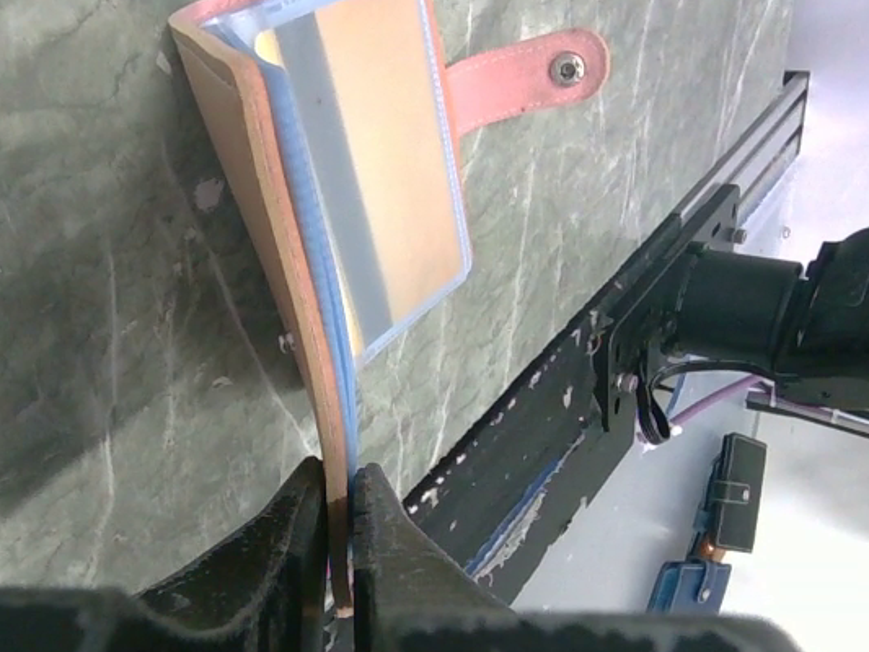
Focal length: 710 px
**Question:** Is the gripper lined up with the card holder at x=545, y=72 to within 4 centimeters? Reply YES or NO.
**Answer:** NO

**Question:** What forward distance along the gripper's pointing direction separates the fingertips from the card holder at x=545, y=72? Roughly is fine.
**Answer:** ~5 inches

